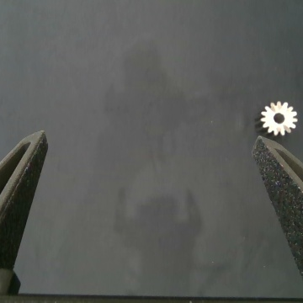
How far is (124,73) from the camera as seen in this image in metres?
0.465

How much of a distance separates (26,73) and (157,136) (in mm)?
261

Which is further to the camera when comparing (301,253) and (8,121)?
(8,121)

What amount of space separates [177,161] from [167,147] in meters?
0.028

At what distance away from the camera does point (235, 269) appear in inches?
16.45

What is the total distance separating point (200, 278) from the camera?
418 mm

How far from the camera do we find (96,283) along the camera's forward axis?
1.380 ft

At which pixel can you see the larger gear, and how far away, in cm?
(278, 118), 42.9 cm

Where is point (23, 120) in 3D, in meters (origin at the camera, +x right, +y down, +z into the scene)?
(-0.224, -0.054, 0.459)

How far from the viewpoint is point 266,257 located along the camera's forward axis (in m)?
0.419

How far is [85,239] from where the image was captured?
430 millimetres

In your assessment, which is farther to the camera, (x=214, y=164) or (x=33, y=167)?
(x=214, y=164)

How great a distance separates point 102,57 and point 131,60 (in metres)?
0.051

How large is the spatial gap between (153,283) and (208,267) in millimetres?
87

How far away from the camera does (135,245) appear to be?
427mm

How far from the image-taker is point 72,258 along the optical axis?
42.7 centimetres

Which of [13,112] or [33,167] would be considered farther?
[13,112]

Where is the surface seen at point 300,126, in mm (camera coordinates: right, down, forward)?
(230, -40, 444)
